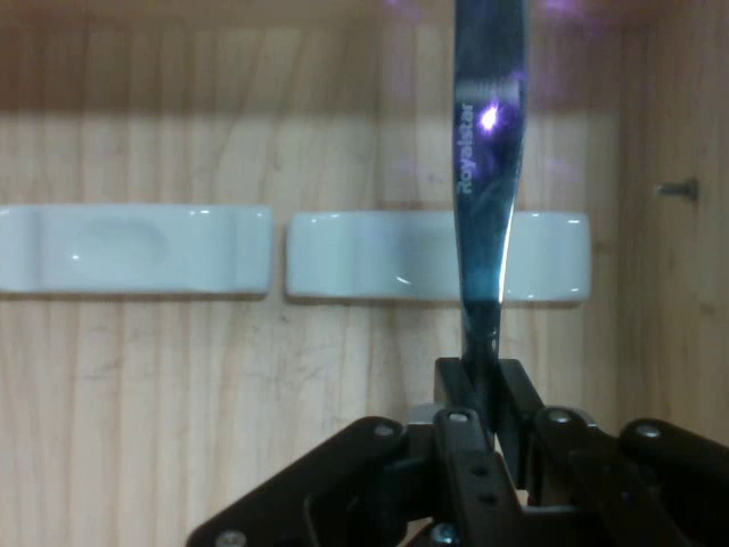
dist the spot at 491,76 to the spot at 320,203?
(A) 2 inches
(B) 1 inch
(C) 4 inches
C
Compared with the spot at 491,76, is the spot at 321,475 closer to the camera?
(A) No
(B) Yes
B
Range to the spot at 213,254?
(A) 4 inches
(B) 6 inches
(C) 16 inches
(D) 10 inches
D
What's the distance between the spot at 149,154 and the spot at 321,475?
(A) 16 inches
(B) 7 inches
B
